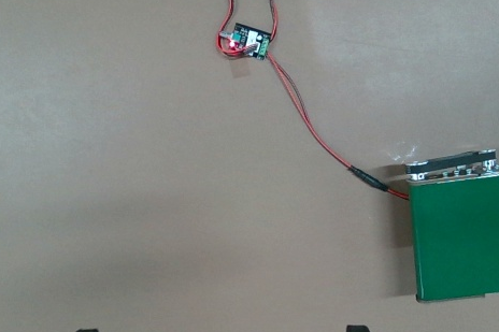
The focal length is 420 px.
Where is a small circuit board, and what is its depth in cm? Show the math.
Position in the image: (246, 35)
Endpoints: (231, 35), (268, 47)
Apparent span = √((268 − 231)² + (47 − 35)²) = 39 px
Real span ≈ 5.0 cm
Distance from the camera = focal length × real span ÷ apparent span = 420 × 5.0 ÷ 39 = 53.8 cm
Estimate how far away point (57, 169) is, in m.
0.583
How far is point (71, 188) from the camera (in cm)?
58.6
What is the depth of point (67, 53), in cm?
55.8
